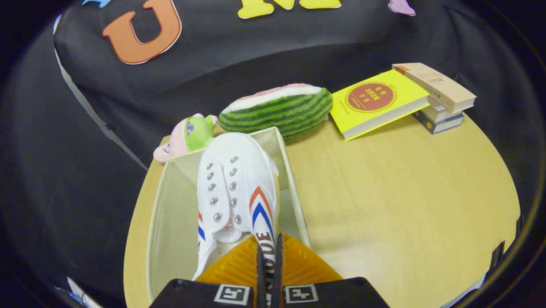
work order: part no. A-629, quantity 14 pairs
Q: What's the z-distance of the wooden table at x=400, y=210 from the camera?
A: 21.0 centimeters
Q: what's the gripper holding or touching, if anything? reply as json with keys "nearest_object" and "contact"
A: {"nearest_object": "white shoe", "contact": "unclear"}
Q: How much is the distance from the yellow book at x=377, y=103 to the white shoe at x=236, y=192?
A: 35.9 centimeters
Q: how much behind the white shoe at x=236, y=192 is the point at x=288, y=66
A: 41.2 centimeters
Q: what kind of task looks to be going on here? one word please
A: packing
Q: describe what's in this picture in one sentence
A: an orange-fingered gripper is at a white shoe with red and blue stripes in an open box on a wooden table, with a watermelon-shaped cushion, a pink and green toy and some books behind it.
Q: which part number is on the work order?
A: the part number is A-629.
